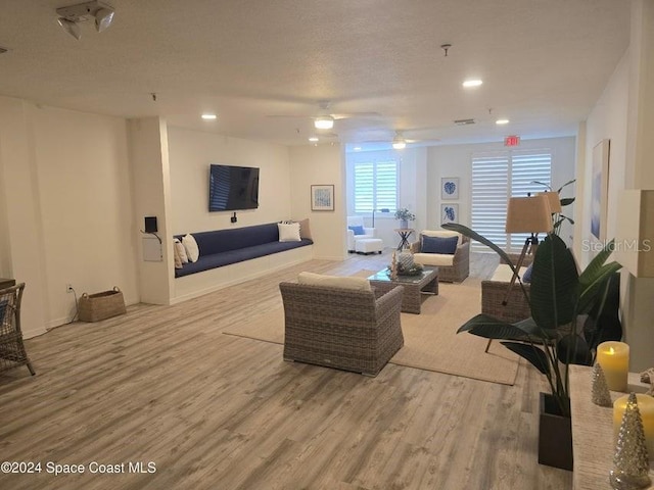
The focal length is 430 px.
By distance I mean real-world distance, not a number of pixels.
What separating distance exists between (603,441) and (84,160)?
19.6 ft

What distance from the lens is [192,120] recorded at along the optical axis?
20.3 ft

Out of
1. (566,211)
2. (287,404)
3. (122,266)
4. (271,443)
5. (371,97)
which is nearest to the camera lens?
(271,443)

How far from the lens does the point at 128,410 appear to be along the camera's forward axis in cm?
315

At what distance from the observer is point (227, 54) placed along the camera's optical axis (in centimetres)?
322

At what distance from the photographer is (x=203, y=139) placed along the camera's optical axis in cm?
732

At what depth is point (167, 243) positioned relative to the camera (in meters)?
6.01

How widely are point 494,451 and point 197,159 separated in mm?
6276

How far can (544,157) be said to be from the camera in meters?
9.49

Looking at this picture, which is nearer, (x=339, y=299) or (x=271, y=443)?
(x=271, y=443)

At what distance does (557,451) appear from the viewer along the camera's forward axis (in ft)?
7.87

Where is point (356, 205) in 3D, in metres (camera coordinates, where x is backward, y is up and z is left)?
(-11.95, 1.10, -0.82)

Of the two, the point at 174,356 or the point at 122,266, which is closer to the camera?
the point at 174,356

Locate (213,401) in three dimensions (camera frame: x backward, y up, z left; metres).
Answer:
(-3.28, -1.21, 0.88)

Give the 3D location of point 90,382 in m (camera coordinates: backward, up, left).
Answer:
(-3.62, -1.17, 2.01)

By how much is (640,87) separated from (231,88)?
336cm

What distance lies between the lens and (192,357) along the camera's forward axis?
4.14 meters

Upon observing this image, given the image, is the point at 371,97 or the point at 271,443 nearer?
the point at 271,443

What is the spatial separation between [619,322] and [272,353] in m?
2.89

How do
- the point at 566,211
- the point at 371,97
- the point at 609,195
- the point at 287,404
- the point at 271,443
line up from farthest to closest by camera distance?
the point at 566,211 → the point at 371,97 → the point at 609,195 → the point at 287,404 → the point at 271,443

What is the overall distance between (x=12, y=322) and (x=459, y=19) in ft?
13.6

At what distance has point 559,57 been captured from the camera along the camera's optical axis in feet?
11.4

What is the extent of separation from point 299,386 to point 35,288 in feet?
11.5
